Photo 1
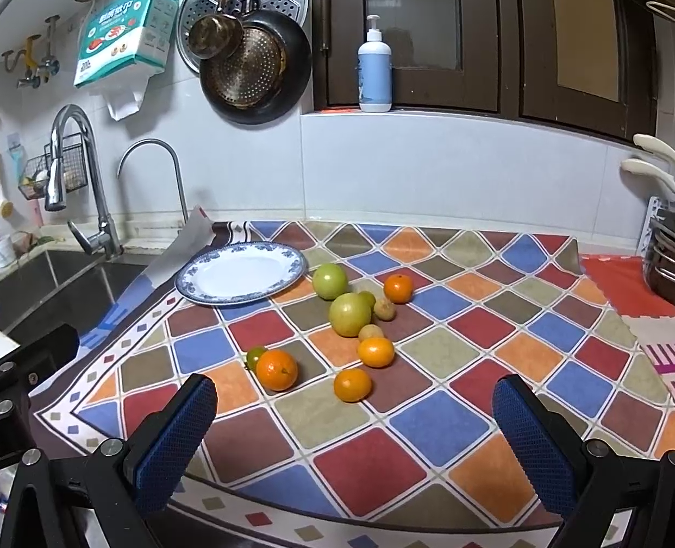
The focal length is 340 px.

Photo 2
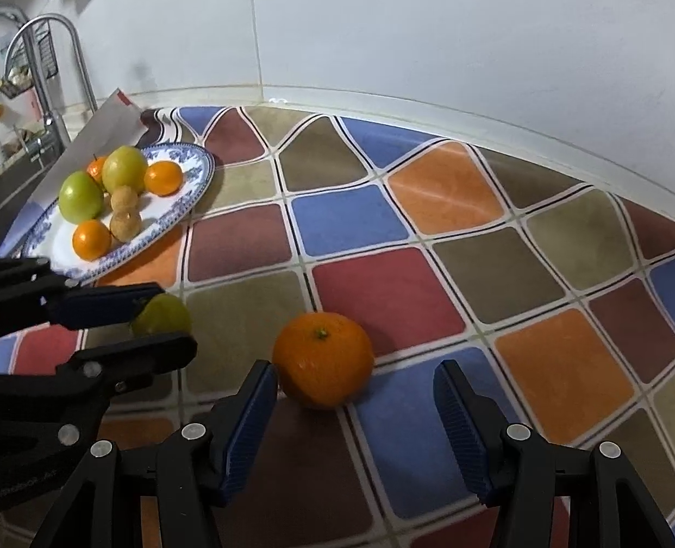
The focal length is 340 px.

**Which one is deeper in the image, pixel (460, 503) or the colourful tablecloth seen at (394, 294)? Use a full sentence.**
Of the colourful tablecloth seen at (394, 294) and pixel (460, 503), the one sitting further away is the colourful tablecloth seen at (394, 294).

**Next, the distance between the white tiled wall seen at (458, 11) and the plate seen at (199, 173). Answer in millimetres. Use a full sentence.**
The direct distance between the white tiled wall seen at (458, 11) and the plate seen at (199, 173) works out to 250 mm.

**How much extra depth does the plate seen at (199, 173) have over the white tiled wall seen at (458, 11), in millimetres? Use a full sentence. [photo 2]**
The offset in depth of the plate seen at (199, 173) relative to the white tiled wall seen at (458, 11) is 102 mm.

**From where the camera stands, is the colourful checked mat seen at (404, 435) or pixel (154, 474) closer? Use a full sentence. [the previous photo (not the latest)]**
Of the colourful checked mat seen at (404, 435) and pixel (154, 474), the shallower in depth is pixel (154, 474).

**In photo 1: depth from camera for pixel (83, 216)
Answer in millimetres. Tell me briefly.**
The photo places pixel (83, 216) at a depth of 801 mm.

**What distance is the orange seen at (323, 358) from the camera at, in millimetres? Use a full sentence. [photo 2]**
The camera's distance to the orange seen at (323, 358) comes out to 123 mm.

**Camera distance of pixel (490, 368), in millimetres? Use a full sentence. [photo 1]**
From where the picture was taken, pixel (490, 368) is about 328 mm away.

